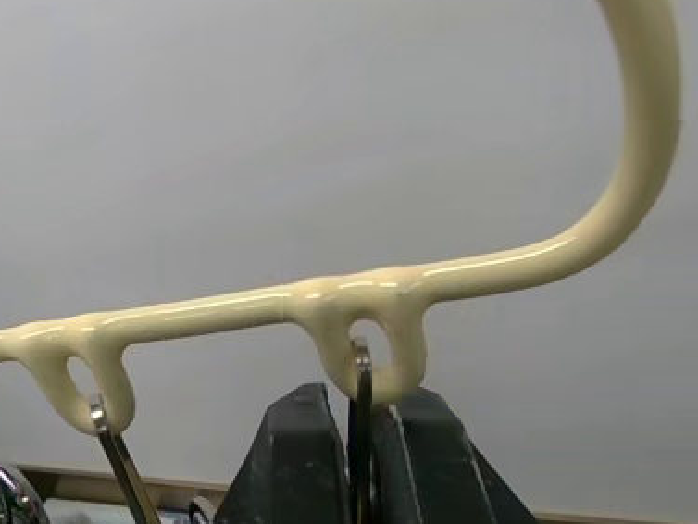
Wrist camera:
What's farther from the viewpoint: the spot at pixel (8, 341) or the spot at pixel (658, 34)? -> spot at pixel (8, 341)
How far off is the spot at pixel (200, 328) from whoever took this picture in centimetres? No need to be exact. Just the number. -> 10
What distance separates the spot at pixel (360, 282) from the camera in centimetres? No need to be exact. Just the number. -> 9
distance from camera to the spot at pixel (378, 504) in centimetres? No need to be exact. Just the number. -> 8
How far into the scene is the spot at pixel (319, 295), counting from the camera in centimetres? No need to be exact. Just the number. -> 9
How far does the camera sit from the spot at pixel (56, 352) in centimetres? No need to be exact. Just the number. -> 10
